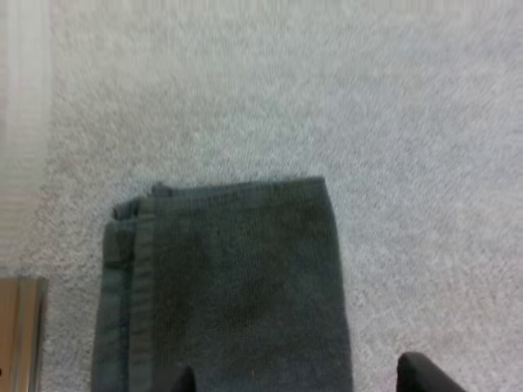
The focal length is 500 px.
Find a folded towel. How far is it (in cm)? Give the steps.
Position in the image: (230, 286)
Edge pixels: (101, 284), (341, 284)
Span in the image = 341 − 101 = 240 px
Physical span ≈ 13.9 cm
Depth = focal length × physical span / span in the image = 500 × 13.9 / 240 = 29.0 cm
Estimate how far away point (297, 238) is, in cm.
29.4
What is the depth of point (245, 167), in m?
0.308
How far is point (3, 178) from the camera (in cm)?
31.1
